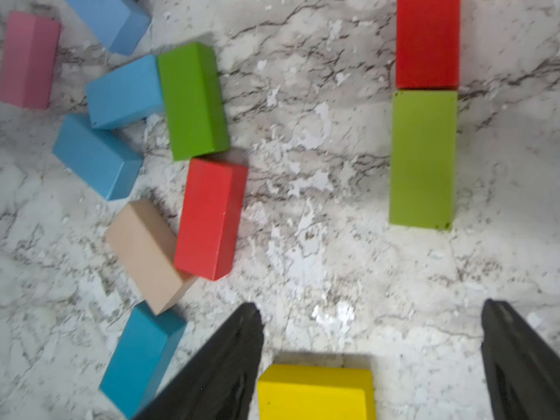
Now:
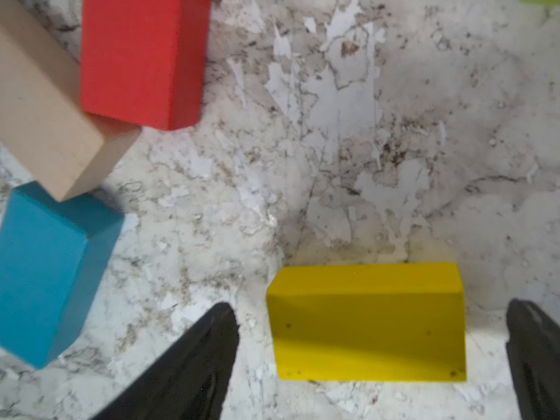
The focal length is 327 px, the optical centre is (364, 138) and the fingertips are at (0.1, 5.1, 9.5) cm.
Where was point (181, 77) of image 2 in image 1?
[224, 244]
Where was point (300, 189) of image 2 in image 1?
[283, 314]
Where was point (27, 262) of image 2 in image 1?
[134, 349]
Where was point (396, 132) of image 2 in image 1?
[334, 283]
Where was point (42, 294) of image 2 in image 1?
[138, 370]
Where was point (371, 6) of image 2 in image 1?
[320, 214]
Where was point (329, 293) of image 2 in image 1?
[290, 384]
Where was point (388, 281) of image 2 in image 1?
[325, 380]
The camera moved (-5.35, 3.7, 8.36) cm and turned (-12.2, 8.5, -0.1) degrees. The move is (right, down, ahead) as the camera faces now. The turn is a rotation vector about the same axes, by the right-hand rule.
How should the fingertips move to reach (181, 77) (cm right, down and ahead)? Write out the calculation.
In image 1: (224, 244)
Lens distortion: small, but non-square pixels can throw off triangulation
Estimated depth ≈ 9.4 cm
Right of the camera ≈ -5.3 cm
Down from the camera ≈ -1.6 cm
Offset = (right, down, depth) - fingertips = (-5.3, -1.6, 9.4) - (0.1, 5.1, 9.5) = (-5.4, -6.7, -0.1) cm
Would the fingertips close on that exact spot? no
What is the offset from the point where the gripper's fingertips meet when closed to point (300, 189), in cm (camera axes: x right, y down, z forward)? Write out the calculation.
In image 1: (283, 314)
Lens distortion: small
Without the rotation = (283, 314) rotated by (12.2, -8.5, 0.1) degrees = (238, 238)
Shift in x = 238 - 300 = -62 px
Pixels from centre = 238 - 364 = -126 px
Depth = (focal length × move right - pixels from centre × move ahead) / shift = (327 × (-5.35) - (-126) × 8.36) / (-62) = (-1749.45 - (-1053.36)) / (-62) = -696.09 / (-62) = 11.2 cm
Right of the camera = (x - centre x) × depth / focal length = (300 - 364) × 11.2 / 327 = -2.2 cm
Down from the camera = (y - centre y) × depth / focal length = (189 - 138) × 11.2 / 327 = 1.7 cm
Offset = (right, down, depth) - fingertips = (-2.2, 1.7, 11.2) - (0.1, 5.1, 9.5) = (-2.3, -3.4, 1.7) cm
Would the fingertips close on that exact spot? no
